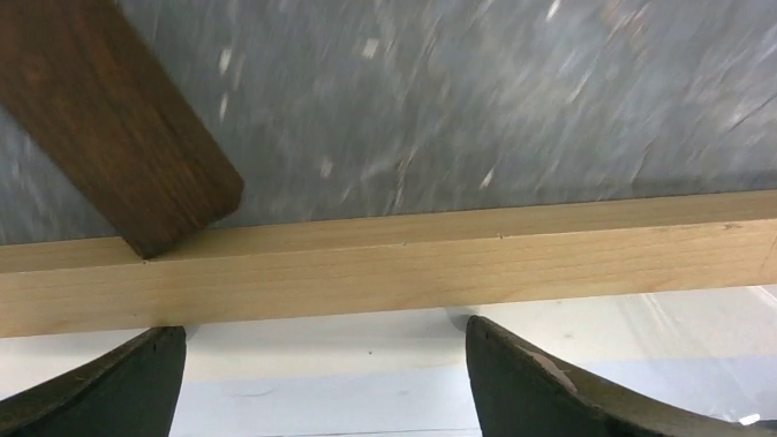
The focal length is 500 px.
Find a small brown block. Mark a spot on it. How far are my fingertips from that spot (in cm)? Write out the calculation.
Where the fingertips would meet: at (322, 327), depth ≈ 14.9 cm
Small brown block: at (47, 44), depth ≈ 9.6 cm
Ahead = object depth − fingertip depth = 9.6 − 14.9 = -5.3 cm
Right of the fingertips ≈ -5.3 cm
Down from the fingertips ≈ -6.2 cm
Straight-line distance = √(ahead² + right² + down²) = √((-5.3)² + (-5.3)² + (-6.2)²) = 9.7 cm
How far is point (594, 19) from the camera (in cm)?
10.3
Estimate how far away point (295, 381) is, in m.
0.164
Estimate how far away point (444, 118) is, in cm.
11.4
